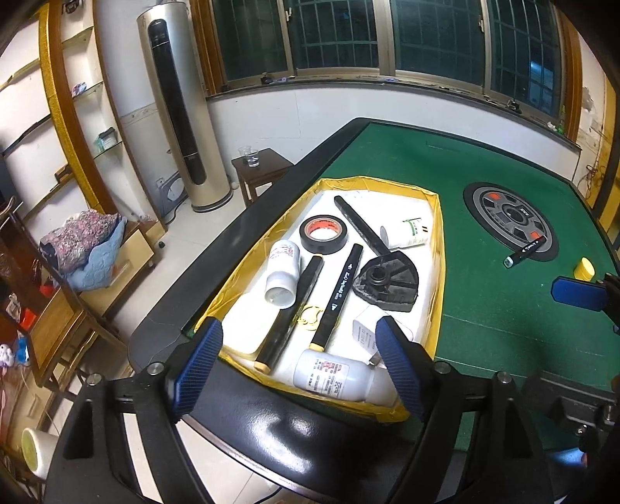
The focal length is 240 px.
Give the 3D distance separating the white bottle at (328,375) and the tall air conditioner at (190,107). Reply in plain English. Looks like 1628 mm.
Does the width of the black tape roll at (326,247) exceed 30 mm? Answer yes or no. Yes.
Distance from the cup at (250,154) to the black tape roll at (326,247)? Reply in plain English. Just about 1015 mm.
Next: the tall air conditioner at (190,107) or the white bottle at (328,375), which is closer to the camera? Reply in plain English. The white bottle is the nearer one.
